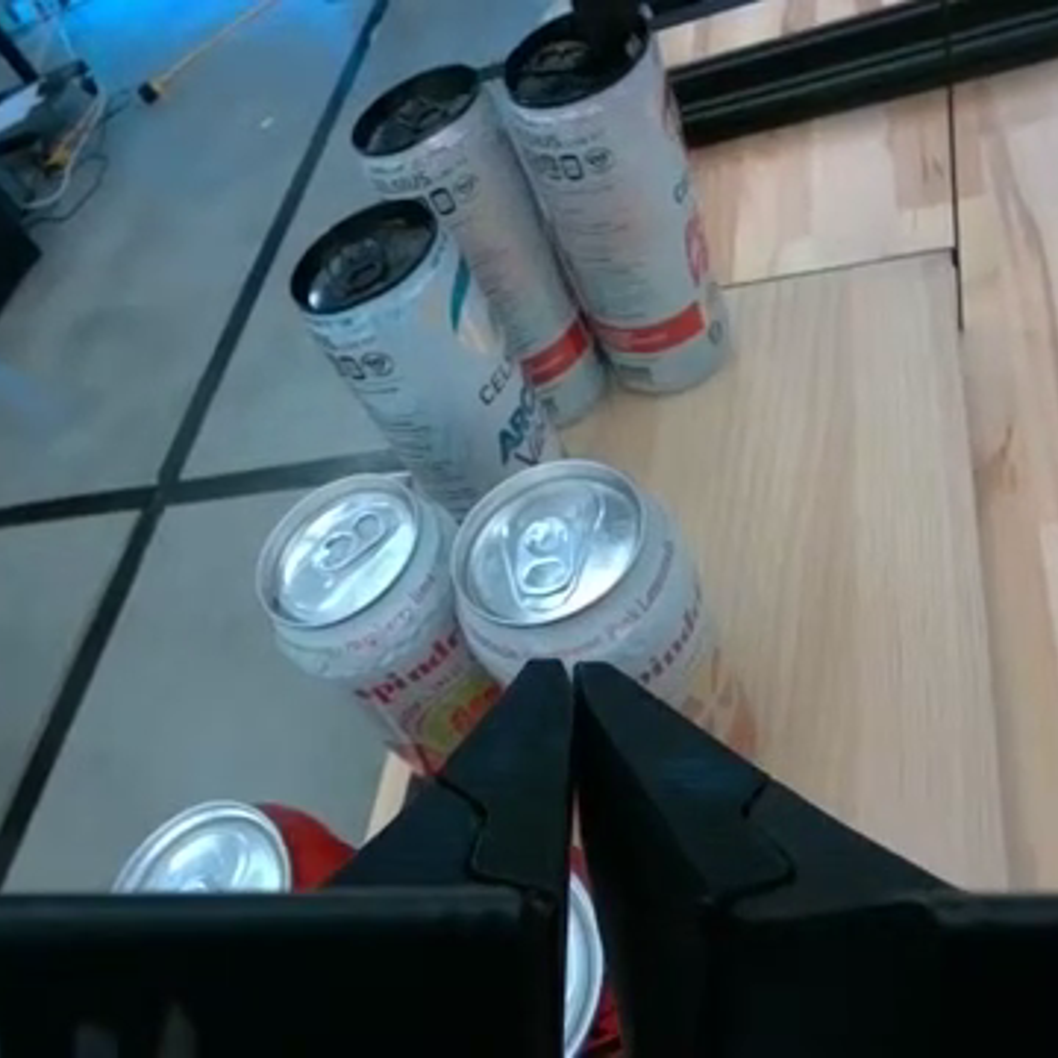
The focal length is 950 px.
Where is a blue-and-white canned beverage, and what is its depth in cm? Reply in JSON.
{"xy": [395, 310], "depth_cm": 29.4}
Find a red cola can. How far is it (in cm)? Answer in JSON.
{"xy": [230, 847], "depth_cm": 23.4}
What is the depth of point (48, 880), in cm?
159.1
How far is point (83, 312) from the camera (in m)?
2.890
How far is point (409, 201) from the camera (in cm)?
32.3
